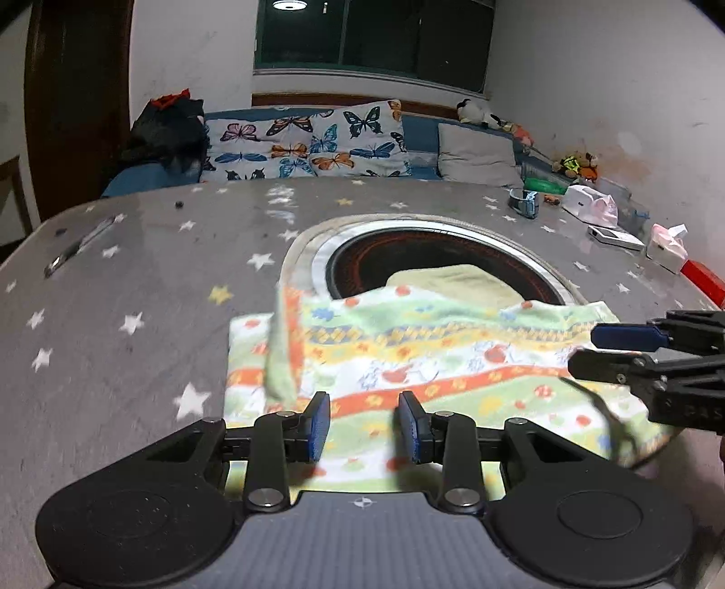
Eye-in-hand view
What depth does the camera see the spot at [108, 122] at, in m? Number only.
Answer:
1.336
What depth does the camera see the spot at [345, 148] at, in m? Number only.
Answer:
1.697
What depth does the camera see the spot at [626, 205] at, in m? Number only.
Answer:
1.387
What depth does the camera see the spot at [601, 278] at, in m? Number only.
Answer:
0.362
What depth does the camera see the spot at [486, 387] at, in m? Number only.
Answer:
0.174
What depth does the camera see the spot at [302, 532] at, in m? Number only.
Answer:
0.049
